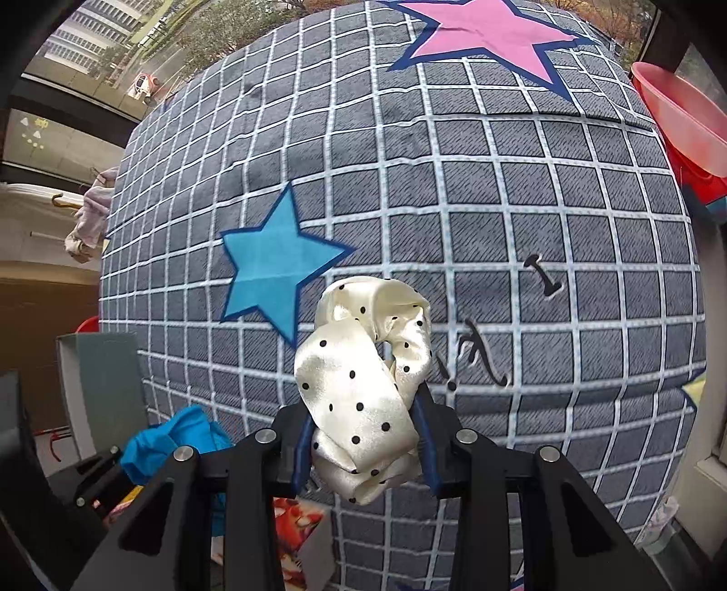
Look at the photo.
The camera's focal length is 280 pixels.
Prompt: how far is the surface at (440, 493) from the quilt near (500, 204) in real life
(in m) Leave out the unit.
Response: 0.168

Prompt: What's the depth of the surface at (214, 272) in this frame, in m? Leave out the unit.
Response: 0.232

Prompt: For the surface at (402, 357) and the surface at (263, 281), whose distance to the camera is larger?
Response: surface at (263, 281)

